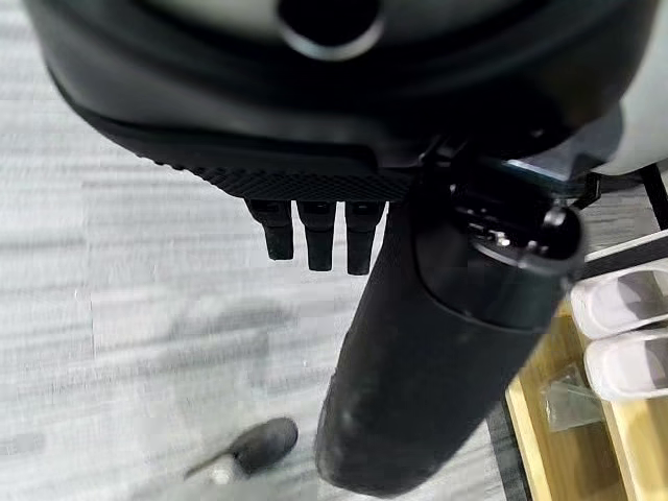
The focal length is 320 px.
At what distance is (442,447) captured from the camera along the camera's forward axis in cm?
7.2

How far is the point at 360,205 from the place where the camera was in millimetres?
120

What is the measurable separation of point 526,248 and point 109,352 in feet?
1.96

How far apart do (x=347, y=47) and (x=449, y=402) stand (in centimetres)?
6.5

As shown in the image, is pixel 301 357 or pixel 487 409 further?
pixel 301 357

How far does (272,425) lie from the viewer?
52.5 centimetres

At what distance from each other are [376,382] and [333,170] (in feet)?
0.15

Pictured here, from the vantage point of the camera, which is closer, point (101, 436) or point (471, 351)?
point (471, 351)

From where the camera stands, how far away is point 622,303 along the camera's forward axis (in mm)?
434

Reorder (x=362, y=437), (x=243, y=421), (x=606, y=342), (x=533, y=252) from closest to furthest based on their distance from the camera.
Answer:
(x=533, y=252), (x=362, y=437), (x=606, y=342), (x=243, y=421)

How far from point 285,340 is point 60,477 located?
0.36m

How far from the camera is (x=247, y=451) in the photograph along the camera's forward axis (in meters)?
0.50

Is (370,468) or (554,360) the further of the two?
(554,360)

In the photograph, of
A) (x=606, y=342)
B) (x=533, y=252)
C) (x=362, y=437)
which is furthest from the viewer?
(x=606, y=342)

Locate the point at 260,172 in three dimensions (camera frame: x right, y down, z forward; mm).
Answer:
(-19, -20, 68)

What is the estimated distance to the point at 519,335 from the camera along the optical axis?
53 mm

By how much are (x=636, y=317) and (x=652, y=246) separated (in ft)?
0.48

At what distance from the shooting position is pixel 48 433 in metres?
0.43

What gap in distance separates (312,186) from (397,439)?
0.06m

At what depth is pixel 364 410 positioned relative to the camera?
0.07 meters

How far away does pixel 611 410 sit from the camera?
16.17 inches

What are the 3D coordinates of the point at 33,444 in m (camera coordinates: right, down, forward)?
(-0.439, 0.252, 0.423)

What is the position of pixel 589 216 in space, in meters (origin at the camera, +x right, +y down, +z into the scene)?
(0.732, -0.142, 0.951)
